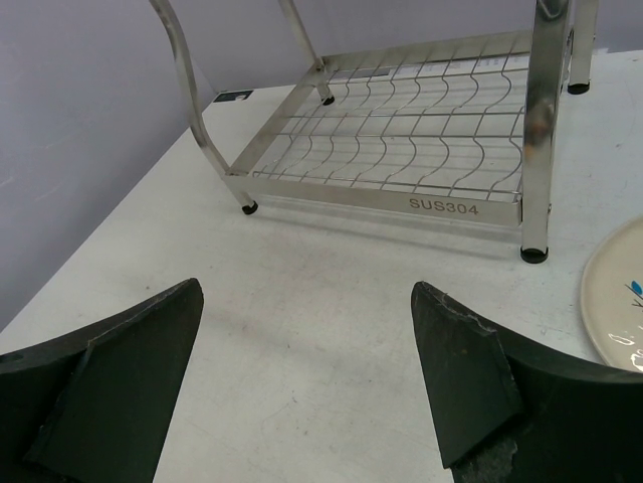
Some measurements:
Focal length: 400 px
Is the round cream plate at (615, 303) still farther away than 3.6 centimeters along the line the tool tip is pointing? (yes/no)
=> Yes
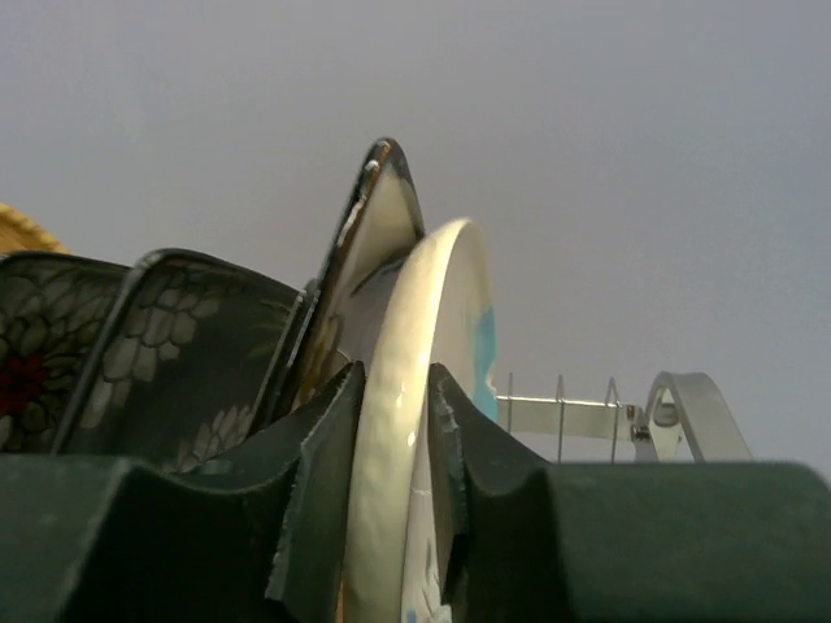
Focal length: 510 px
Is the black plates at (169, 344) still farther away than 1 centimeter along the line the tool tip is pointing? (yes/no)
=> Yes
